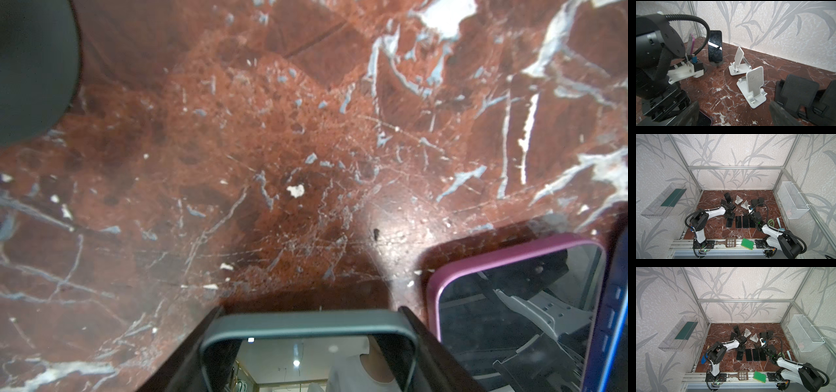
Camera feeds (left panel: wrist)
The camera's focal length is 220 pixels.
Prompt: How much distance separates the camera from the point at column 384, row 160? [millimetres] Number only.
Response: 84

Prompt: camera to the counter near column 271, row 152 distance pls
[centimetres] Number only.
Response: 8.1

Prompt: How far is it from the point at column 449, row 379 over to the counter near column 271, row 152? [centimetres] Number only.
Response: 8.3

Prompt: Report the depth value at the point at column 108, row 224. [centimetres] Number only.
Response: 8.3

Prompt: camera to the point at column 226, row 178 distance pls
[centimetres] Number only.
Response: 8.2

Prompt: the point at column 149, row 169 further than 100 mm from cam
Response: no

